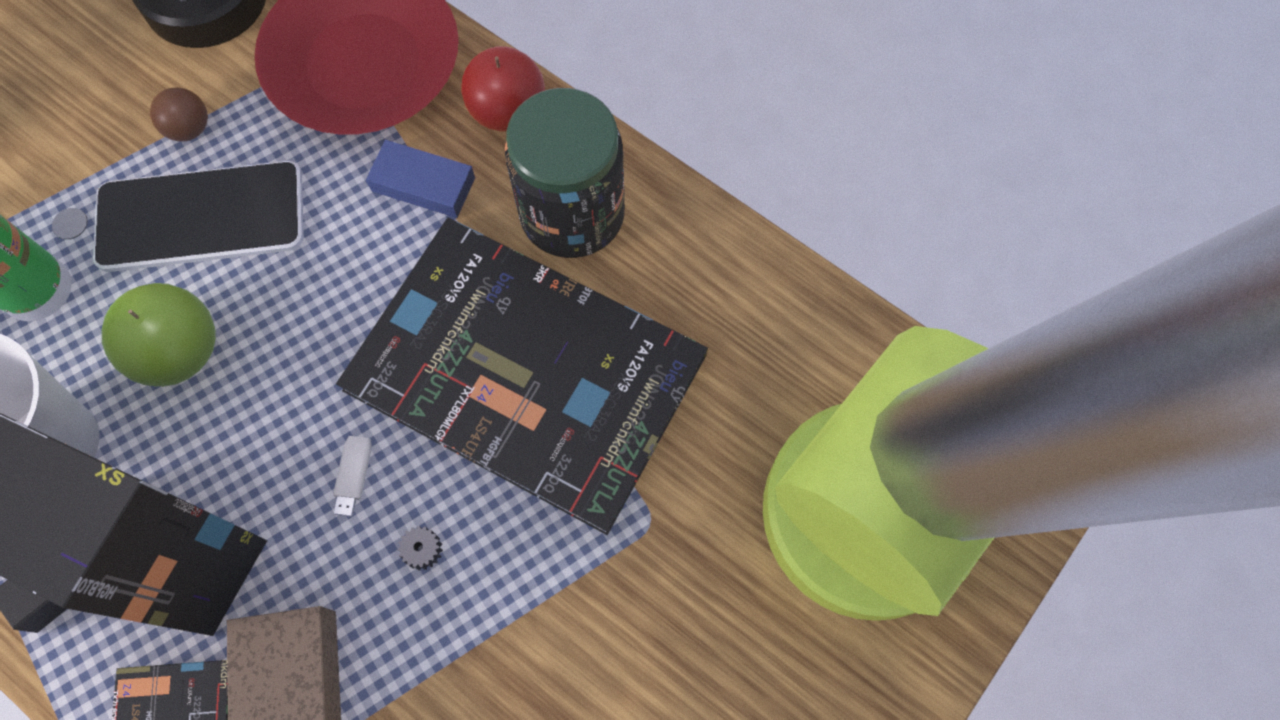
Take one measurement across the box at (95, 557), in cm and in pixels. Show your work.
Actual size: about 6.8 cm
Edge pixels: (71, 608), (133, 477)
Size in the image = sqrt((133 - 71)^2 + (608 - 477)^2) = 145 px
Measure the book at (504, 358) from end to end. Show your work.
Actual size: about 21.4 cm
Edge pixels: (393, 298), (658, 441)
Size in the image = sqrt((658 - 393)^2 + (441 - 298)^2) = 301 px
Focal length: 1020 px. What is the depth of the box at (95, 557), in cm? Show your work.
Distance from the camera = focal length * actual size / size in the image = 1020 * 6.8 / 145 = 47.8 cm
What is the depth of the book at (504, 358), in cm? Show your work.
Distance from the camera = focal length * actual size / size in the image = 1020 * 21.4 / 301 = 72.5 cm
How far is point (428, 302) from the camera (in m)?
0.72
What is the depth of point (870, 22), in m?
1.67
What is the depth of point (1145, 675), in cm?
132.9
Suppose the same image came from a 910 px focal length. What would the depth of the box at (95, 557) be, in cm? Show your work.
Distance from the camera = focal length * actual size / size in the image = 910 * 6.8 / 145 = 42.7 cm
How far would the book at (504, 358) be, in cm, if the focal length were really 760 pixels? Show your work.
Distance from the camera = focal length * actual size / size in the image = 760 * 21.4 / 301 = 54.0 cm
